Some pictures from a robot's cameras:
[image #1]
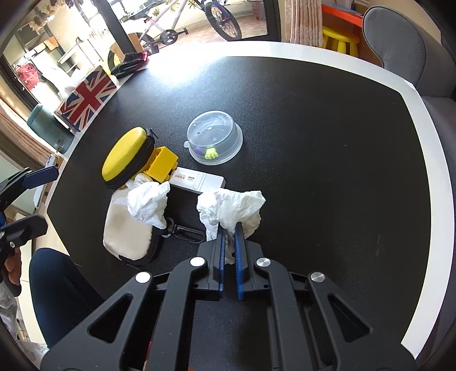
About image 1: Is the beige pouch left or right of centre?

left

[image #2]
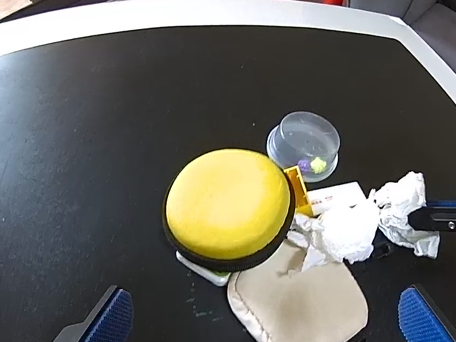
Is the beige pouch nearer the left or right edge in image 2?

right

